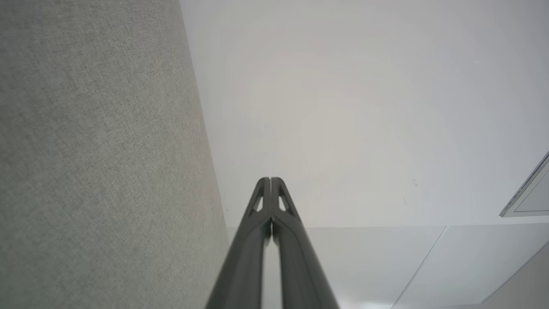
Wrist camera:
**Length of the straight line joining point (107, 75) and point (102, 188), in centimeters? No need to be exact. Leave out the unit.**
8

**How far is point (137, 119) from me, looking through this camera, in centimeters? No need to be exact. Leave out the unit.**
18

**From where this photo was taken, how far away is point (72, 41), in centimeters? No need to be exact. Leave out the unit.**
12

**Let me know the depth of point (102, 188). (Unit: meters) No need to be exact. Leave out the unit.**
0.14

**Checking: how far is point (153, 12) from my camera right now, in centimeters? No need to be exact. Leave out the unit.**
21

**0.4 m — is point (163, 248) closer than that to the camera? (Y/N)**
Y

